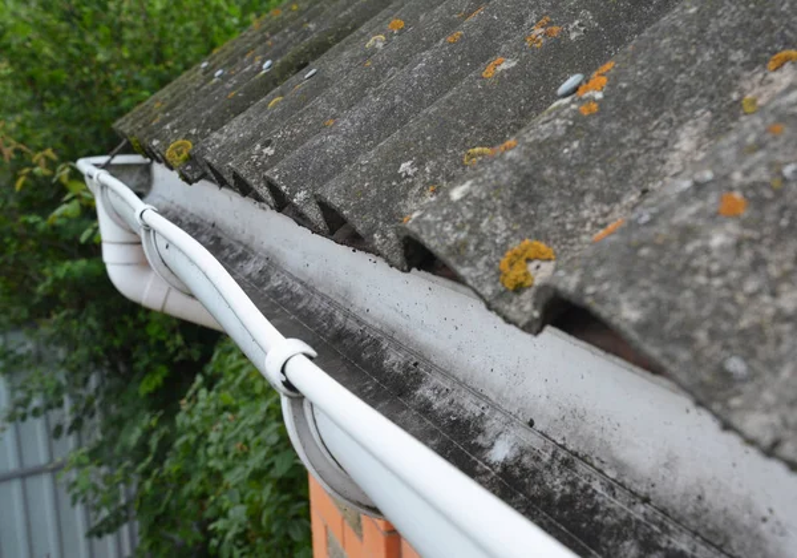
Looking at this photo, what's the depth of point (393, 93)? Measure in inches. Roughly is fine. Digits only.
44
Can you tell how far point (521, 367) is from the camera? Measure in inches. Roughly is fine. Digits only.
37
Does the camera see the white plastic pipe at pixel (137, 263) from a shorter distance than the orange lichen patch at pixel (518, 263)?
no
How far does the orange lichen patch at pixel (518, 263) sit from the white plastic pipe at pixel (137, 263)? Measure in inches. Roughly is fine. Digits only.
47
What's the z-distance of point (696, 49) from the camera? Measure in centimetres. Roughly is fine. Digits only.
86
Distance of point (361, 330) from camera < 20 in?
no
